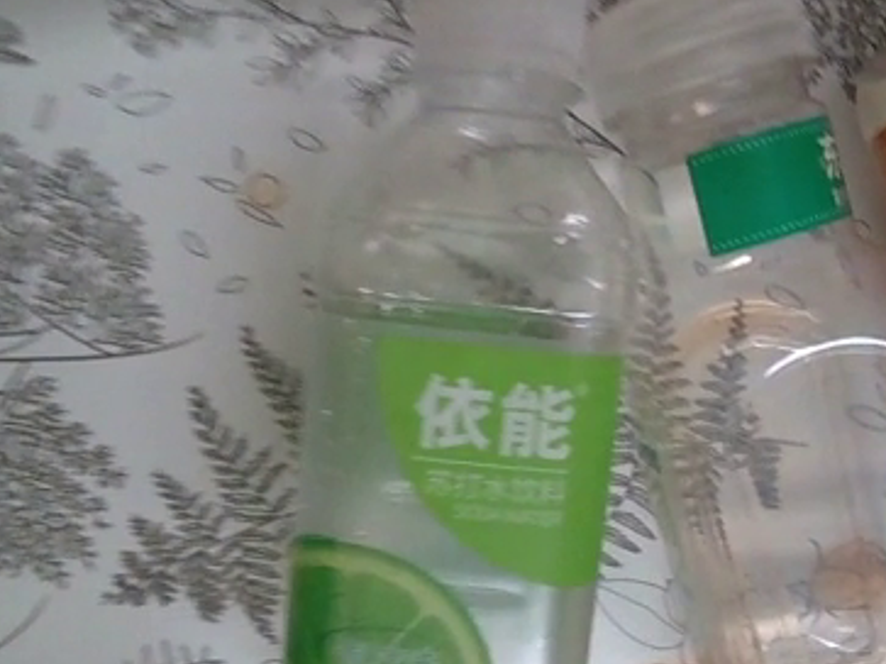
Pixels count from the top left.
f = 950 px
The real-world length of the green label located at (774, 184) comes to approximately 0.026 m.
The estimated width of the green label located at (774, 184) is 0.018 m.
